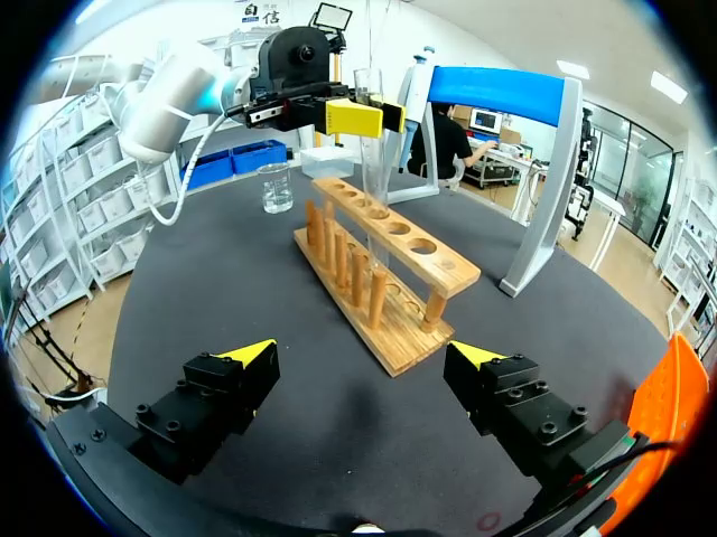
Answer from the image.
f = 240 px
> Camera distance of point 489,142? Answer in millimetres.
1511
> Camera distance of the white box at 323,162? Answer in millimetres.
531
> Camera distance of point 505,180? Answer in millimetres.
3131
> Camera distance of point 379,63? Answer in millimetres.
1970
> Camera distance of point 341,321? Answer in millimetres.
220
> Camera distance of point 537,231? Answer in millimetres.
206
